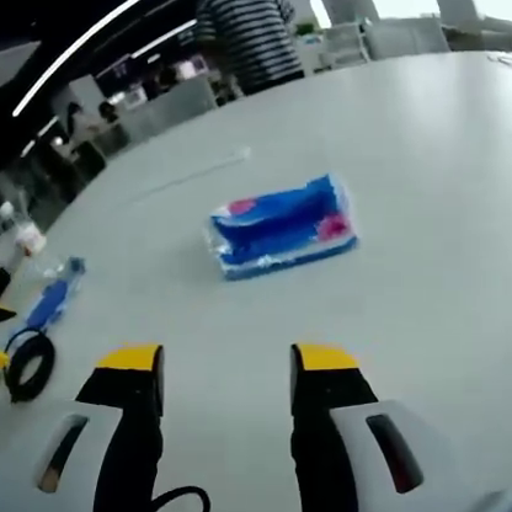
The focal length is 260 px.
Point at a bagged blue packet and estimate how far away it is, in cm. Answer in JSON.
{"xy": [268, 233], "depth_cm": 24.8}
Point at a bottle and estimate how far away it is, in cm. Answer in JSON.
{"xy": [30, 239], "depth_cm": 39.1}
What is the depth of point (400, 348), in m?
0.12
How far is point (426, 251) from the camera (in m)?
0.16
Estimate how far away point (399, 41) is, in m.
0.75
